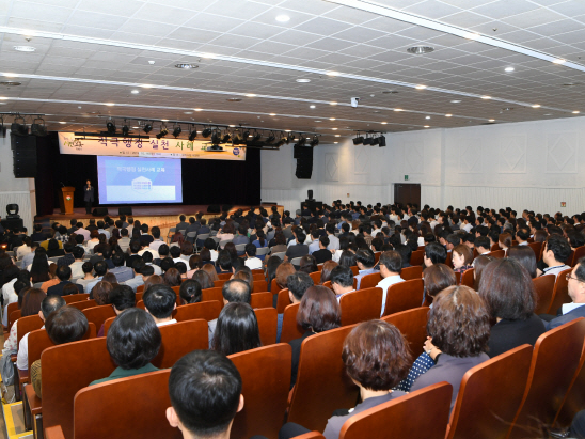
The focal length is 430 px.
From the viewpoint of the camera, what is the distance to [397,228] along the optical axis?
31.0ft

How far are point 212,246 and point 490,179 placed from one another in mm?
11873

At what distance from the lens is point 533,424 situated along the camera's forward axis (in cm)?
211

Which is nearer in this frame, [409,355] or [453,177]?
[409,355]

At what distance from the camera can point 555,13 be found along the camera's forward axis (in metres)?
4.72

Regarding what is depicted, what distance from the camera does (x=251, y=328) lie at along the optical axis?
2.50 metres

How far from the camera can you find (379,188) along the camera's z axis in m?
19.6

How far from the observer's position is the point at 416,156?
1796 cm

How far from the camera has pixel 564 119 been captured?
13508 millimetres

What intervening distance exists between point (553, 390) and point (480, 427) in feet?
2.10

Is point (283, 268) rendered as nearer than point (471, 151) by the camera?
Yes

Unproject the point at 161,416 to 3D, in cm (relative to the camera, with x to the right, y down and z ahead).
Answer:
(-61, 91, 201)

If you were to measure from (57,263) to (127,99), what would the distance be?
14.3 feet

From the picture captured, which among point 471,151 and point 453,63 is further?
point 471,151

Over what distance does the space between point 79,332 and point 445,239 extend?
6.22 metres

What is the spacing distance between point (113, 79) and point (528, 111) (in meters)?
10.9

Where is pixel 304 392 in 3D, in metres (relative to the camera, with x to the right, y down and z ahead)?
(0.07, 0.96, 2.37)

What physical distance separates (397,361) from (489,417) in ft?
1.78

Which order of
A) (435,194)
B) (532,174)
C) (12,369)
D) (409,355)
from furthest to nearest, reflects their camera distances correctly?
(435,194) → (532,174) → (12,369) → (409,355)

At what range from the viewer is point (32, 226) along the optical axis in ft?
51.4

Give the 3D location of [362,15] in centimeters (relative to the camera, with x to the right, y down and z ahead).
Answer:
(80, -233, 485)

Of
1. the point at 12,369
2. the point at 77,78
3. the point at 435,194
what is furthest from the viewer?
the point at 435,194

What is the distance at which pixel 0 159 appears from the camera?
14796 mm
